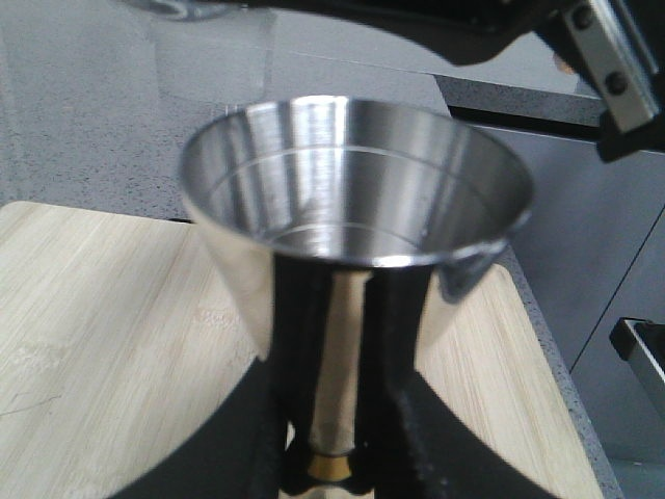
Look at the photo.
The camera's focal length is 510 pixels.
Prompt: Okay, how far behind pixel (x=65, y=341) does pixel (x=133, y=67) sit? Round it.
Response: It's 33 cm farther away.

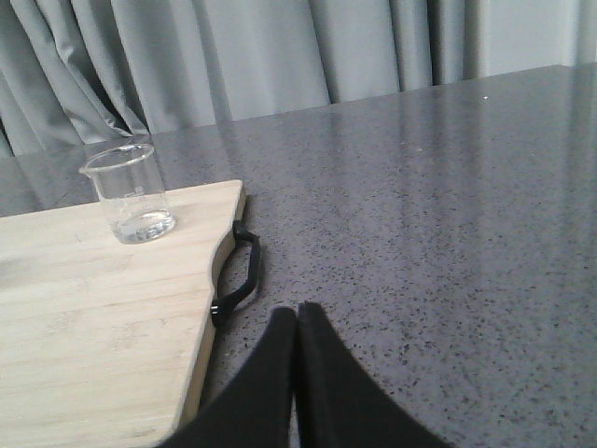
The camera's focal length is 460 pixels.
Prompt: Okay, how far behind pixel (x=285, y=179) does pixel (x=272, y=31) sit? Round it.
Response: It's 22 cm farther away.

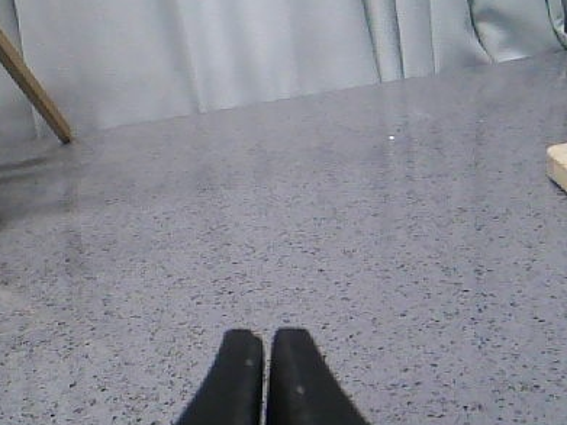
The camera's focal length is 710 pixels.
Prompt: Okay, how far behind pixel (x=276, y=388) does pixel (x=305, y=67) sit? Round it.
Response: It's 65 cm farther away.

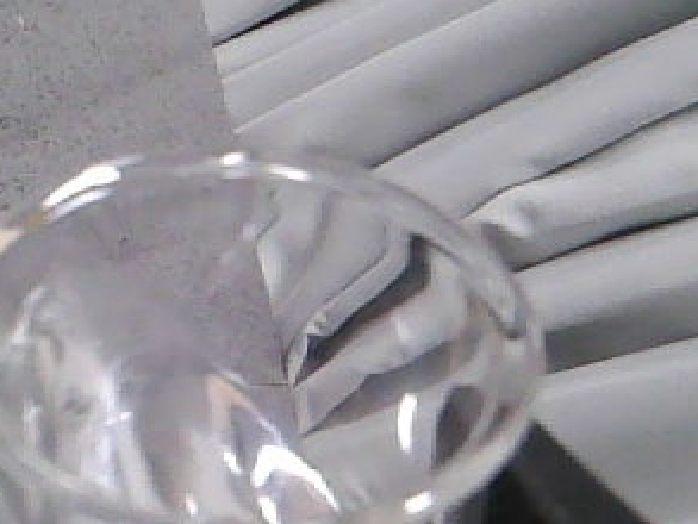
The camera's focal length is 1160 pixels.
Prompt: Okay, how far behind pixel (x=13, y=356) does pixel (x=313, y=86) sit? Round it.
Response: It's 53 cm farther away.

